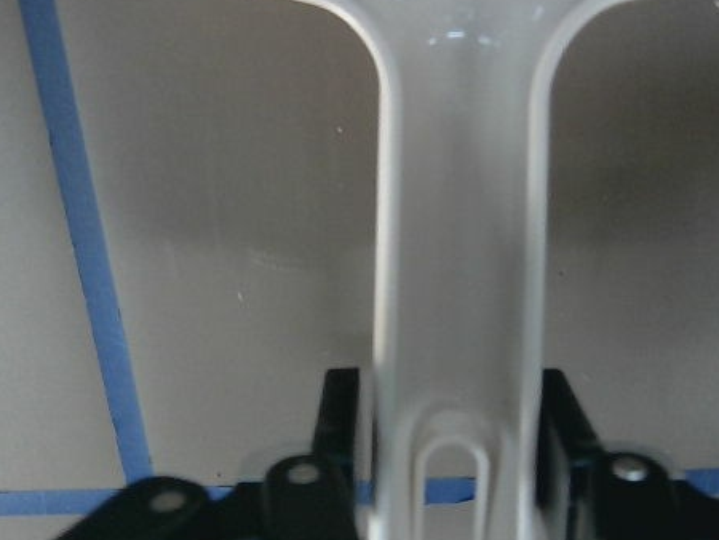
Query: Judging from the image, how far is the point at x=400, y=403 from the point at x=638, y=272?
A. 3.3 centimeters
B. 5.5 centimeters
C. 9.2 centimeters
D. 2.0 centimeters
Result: C
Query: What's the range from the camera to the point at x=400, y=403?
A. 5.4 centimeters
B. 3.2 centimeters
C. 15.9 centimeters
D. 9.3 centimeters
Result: C
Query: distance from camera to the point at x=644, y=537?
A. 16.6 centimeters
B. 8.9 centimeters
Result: B
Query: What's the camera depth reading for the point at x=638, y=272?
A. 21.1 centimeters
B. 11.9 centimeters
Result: A
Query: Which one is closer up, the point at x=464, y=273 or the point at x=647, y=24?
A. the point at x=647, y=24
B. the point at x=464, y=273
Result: B
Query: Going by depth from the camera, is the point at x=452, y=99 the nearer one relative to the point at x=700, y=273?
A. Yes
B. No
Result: A
